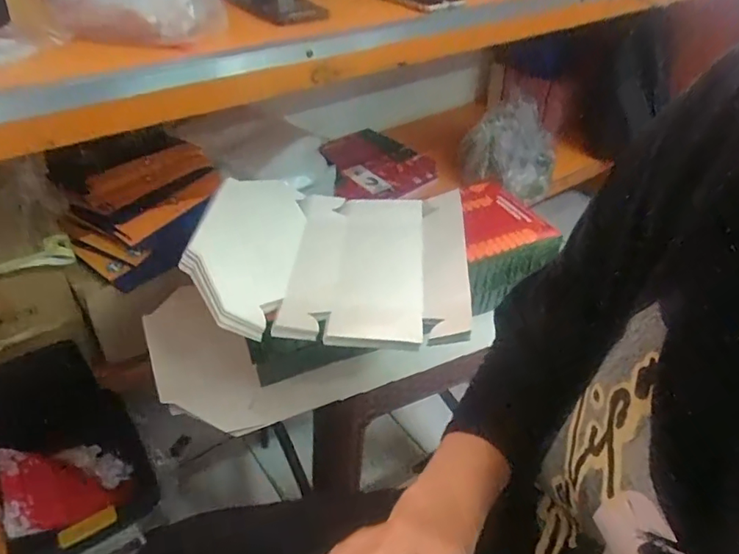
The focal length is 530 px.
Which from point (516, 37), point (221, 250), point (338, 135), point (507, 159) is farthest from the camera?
point (338, 135)

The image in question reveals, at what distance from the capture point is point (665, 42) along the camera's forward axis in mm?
1353

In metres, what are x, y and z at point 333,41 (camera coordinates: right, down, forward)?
(-0.045, -0.294, 0.665)

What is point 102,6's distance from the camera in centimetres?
61.4

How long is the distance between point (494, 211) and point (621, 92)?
2.730 feet

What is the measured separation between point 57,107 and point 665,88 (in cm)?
143.2

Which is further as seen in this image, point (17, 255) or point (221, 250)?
point (17, 255)

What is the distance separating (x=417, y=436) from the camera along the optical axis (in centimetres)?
114.1

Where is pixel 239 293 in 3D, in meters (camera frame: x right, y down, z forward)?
(-0.170, 0.021, 0.691)

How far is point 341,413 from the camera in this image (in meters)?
0.694

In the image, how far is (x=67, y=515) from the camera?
740 mm

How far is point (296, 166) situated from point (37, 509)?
782 mm

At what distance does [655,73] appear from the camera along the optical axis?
4.542 ft

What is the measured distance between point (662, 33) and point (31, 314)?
60.25 inches

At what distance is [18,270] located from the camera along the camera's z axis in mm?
773

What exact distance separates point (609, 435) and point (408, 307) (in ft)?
1.353

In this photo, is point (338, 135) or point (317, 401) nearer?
point (317, 401)

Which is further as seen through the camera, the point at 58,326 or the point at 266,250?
the point at 58,326

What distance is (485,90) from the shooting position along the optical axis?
78.06 inches

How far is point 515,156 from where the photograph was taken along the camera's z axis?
1.360 metres

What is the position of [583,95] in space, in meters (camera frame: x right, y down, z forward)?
(0.571, -0.483, 1.417)

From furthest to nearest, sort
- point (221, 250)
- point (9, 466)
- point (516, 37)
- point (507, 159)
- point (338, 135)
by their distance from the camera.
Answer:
point (338, 135)
point (507, 159)
point (516, 37)
point (9, 466)
point (221, 250)

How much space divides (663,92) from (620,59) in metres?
0.153
